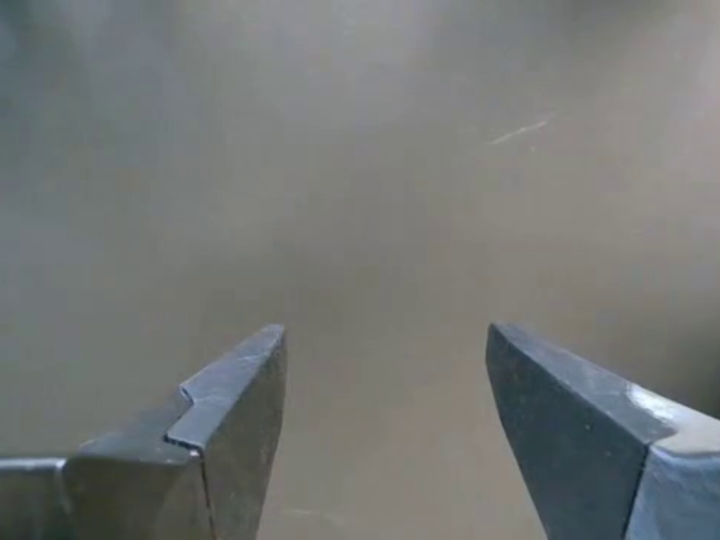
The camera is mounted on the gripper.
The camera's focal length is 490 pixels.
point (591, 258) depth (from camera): 234 mm.
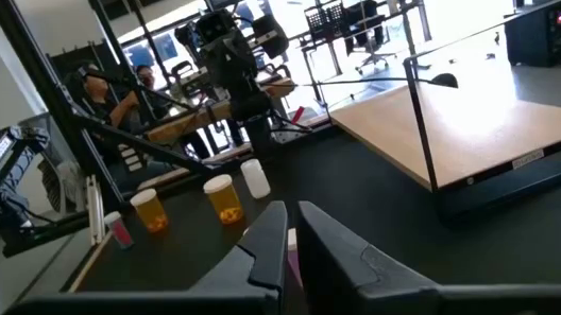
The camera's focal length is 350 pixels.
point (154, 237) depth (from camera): 597 mm.
